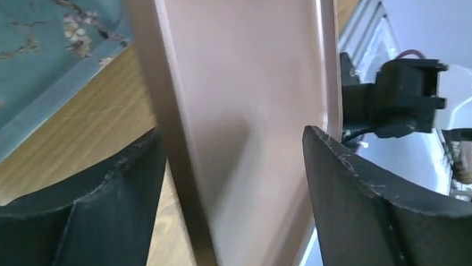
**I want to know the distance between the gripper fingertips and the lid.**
5 cm

